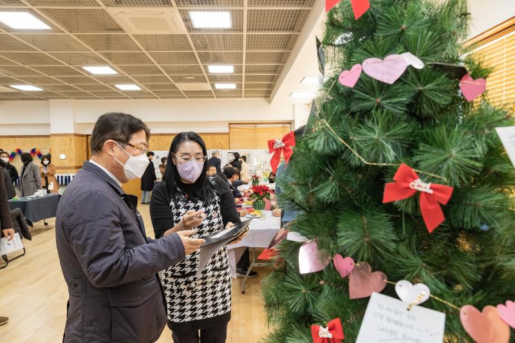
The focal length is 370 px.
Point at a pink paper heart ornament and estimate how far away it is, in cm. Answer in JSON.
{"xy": [385, 68], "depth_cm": 65.6}
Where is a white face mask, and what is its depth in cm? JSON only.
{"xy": [134, 165], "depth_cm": 120.7}
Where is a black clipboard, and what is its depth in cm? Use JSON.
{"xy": [227, 234], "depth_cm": 124.0}
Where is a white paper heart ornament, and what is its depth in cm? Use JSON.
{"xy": [412, 292], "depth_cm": 61.0}
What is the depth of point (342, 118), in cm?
72.5
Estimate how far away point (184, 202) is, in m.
1.529
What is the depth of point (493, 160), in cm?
63.6
